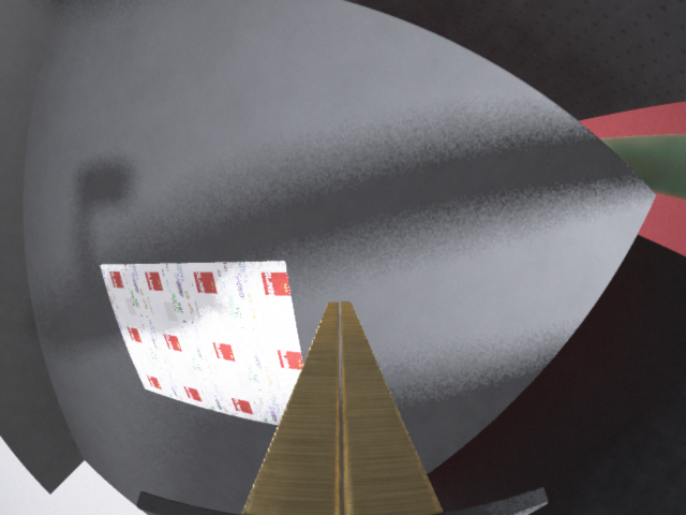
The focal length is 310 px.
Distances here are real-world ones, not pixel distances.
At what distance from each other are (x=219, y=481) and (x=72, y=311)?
413mm

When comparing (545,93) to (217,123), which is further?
(545,93)

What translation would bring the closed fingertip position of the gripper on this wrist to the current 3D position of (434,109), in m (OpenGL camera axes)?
(0.068, 0.131, -0.051)

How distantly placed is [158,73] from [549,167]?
36.9 cm

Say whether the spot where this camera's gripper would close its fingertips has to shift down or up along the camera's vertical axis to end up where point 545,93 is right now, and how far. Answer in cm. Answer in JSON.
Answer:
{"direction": "up", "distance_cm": 29.1}

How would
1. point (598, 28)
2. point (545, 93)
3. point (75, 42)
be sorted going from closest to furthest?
point (598, 28) → point (75, 42) → point (545, 93)

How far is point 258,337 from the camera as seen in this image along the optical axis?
29.8 cm

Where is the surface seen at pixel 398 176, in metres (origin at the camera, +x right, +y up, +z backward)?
(0.041, 0.060, -0.222)

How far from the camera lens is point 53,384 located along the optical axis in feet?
1.964

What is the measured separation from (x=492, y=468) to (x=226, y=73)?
0.668m

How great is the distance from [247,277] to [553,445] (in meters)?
0.473

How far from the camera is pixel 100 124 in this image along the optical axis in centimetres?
27.4

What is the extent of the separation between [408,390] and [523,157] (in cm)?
22.9

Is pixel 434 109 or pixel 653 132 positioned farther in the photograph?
pixel 653 132

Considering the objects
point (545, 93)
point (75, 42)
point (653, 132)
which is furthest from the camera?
point (653, 132)

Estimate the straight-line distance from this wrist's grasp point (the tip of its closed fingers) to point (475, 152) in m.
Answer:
0.150

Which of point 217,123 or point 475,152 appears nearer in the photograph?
point 475,152

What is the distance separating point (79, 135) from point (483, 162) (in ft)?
1.559

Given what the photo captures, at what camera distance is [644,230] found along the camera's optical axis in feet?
2.812

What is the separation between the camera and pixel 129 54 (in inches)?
9.41

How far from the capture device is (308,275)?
0.865ft

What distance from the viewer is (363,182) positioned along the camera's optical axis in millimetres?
230

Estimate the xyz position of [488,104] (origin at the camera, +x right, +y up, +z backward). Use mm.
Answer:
(106, 111, -190)

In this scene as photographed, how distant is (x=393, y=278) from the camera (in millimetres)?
246

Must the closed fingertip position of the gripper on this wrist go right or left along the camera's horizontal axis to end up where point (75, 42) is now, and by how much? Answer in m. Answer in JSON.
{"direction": "left", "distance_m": 0.388}

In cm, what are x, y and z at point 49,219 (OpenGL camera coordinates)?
(-49.6, 6.4, -35.5)

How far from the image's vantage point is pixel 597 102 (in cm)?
28.6
